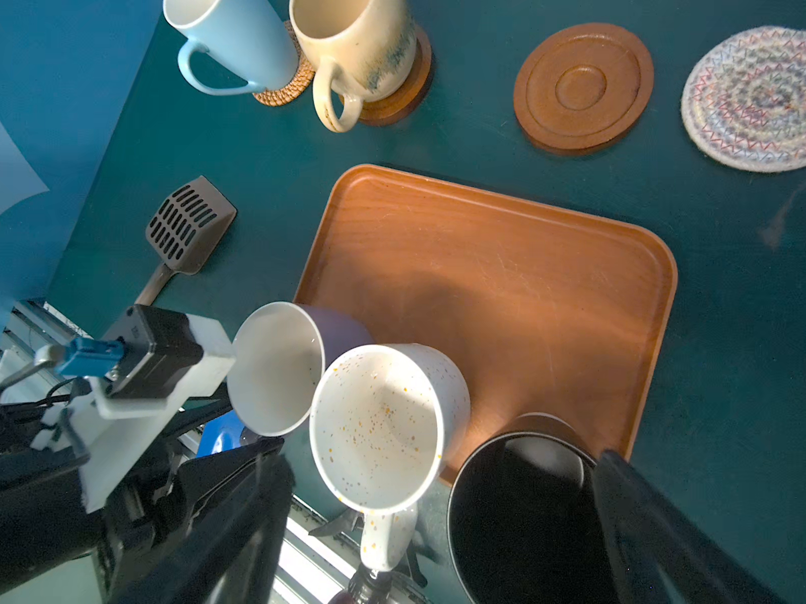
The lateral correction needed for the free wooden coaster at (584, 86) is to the right.
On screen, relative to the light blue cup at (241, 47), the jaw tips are lower.
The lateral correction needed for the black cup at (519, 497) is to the right.
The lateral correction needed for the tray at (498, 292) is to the right.
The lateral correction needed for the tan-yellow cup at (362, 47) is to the left.
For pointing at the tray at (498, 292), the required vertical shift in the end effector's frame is down.
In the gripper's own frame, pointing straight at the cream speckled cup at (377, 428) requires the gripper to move down.
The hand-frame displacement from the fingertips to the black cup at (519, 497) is 2.5 in right, 6.1 in down and 3.6 in forward.
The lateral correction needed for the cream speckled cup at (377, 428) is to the left.
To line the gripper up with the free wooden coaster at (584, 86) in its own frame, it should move 5.2 in right and 3.7 in up.
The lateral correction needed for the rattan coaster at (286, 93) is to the left.
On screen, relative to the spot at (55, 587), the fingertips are higher.
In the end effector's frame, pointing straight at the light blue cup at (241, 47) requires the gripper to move up.
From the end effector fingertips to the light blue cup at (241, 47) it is 16.0 in.
